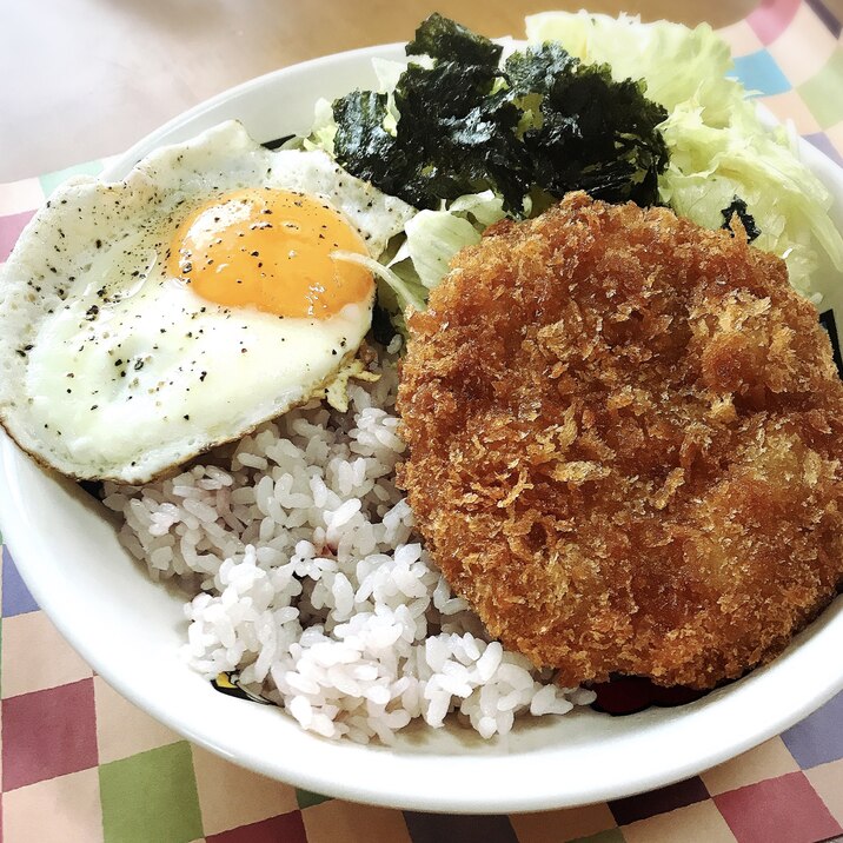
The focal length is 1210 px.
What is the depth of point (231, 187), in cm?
28.8
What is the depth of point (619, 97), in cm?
26.8
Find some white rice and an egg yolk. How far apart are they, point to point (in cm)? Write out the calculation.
White rice: pixel (327, 582), depth ≈ 24.5 cm
Egg yolk: pixel (271, 254), depth ≈ 26.7 cm
Offset across the image ≈ 7.1 cm
Depth offset = 26.7 − 24.5 = 2.2 cm
Straight-line distance = √(offset across the image² + depth offset²) = √(7.1² + 2.2²) = 7.4 cm
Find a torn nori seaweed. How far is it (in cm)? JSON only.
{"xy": [503, 125], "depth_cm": 26.9}
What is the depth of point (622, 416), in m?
0.229
